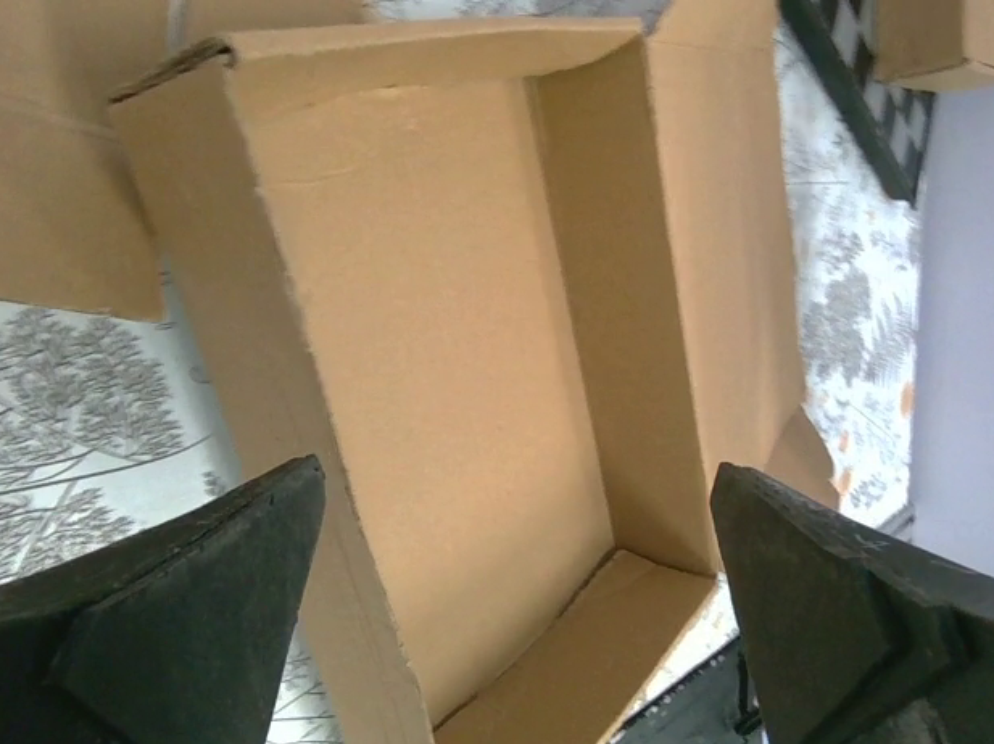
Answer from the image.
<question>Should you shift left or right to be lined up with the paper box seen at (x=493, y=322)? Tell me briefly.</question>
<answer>From what I can see, left.</answer>
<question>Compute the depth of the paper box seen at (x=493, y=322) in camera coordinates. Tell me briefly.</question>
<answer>12 inches or so.</answer>
